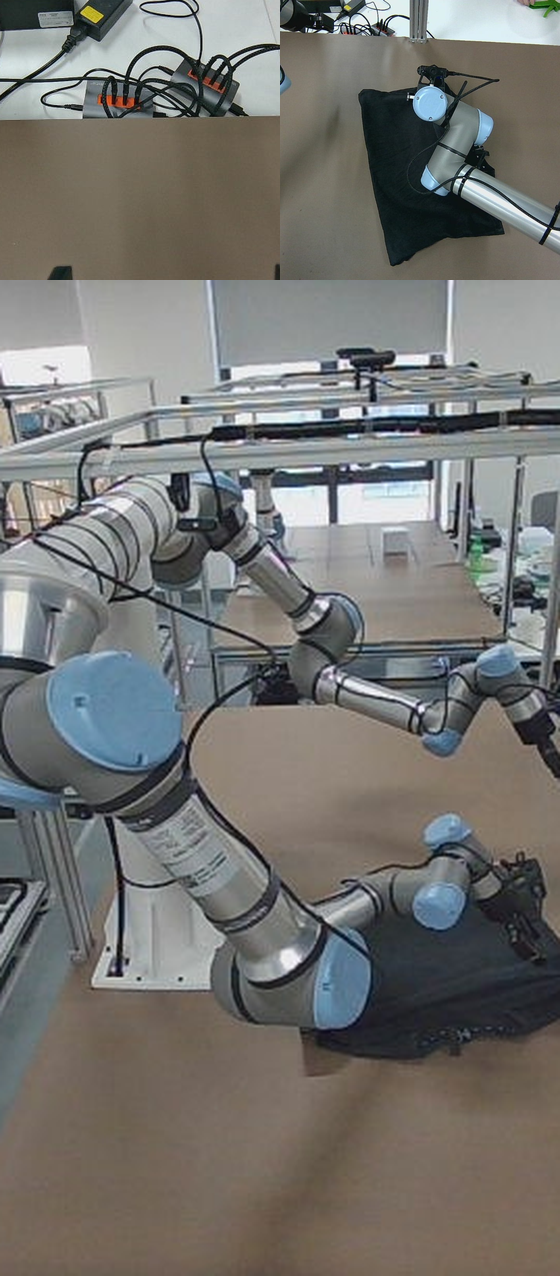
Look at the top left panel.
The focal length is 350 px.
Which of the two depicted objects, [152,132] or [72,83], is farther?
[72,83]

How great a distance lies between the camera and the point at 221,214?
0.35m

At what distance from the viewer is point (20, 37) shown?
1.618 feet

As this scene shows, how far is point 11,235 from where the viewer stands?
1.057 ft

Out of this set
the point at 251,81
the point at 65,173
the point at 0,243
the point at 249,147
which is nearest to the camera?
the point at 0,243

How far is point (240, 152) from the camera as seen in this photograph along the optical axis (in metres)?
0.38

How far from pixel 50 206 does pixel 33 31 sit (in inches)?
11.05

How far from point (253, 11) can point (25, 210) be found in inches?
18.72

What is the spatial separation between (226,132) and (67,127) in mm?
178

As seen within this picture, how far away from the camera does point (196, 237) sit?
0.34 metres

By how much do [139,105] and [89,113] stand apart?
0.06m

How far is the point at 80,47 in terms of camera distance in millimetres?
502

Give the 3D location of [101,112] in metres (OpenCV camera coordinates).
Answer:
(-0.048, -0.034, 0.432)

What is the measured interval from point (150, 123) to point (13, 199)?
163 millimetres

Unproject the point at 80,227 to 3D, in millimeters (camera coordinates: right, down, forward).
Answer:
(-57, 84, 332)

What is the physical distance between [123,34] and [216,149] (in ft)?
0.80

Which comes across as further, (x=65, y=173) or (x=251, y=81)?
(x=251, y=81)

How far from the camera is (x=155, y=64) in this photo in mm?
503

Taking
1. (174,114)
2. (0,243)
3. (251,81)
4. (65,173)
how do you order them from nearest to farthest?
(0,243)
(65,173)
(174,114)
(251,81)

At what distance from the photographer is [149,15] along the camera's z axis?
54.5 cm

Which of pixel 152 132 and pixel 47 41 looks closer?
pixel 152 132

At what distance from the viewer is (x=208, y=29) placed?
54.8cm

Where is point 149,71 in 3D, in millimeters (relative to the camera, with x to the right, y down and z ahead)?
(13, -97, 495)
